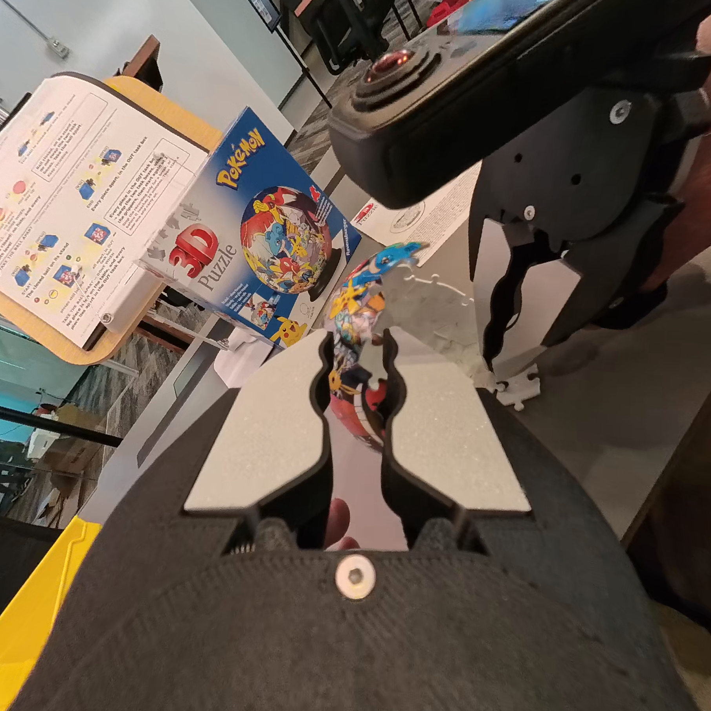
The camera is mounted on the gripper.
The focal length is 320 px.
**Question:** What's the z-distance of pixel (247,282) from the camera?
**Answer:** 35.2 cm

**Question:** Tell me the distance from the viewpoint to pixel (535,158).
**Answer:** 12.7 cm

**Question:** Between pixel (495,26) and pixel (112,45), how far is it?
**Answer:** 504.4 cm

**Question:** How much further from the camera does pixel (112,45) appear to be than pixel (367,26)?
**Answer:** 118.5 cm

**Question:** How much depth separates pixel (495,26) from pixel (580,183)?
**Answer:** 3.8 cm

**Question:** Tell me the distance from the viewpoint to pixel (315,13).
**Answer:** 212.7 cm

**Question:** Please compute the straight-line distance between pixel (535,158) and pixel (580,183).
**Answer:** 2.2 cm

